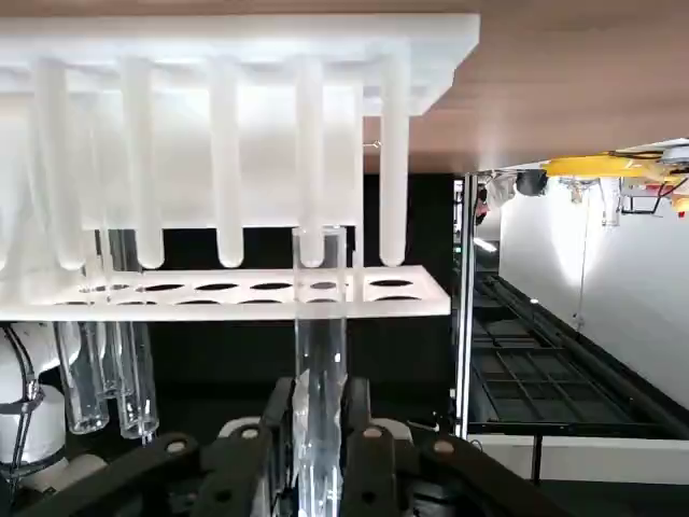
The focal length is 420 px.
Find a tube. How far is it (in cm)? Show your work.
Location: (319, 285)
Edge pixels: (296, 372), (346, 372)
Size in the image = 346 − 296 = 50 px
True size ≈ 1.7 cm
Depth = focal length × true size / size in the image = 420 × 1.7 / 50 = 14.3 cm
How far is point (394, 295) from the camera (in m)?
0.178
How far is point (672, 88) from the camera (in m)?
0.215
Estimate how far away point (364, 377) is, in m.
1.478
